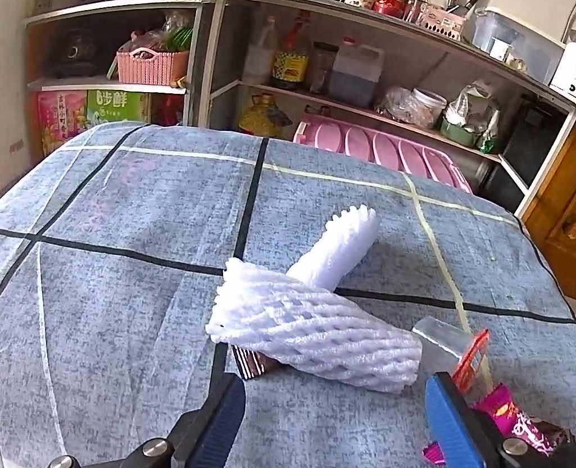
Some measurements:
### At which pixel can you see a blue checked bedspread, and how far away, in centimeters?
(89, 344), 16 cm

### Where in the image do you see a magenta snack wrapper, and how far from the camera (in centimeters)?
(505, 414), 13 cm

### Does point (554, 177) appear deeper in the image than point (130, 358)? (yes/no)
Yes

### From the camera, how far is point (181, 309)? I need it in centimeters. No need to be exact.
20 cm from the camera.

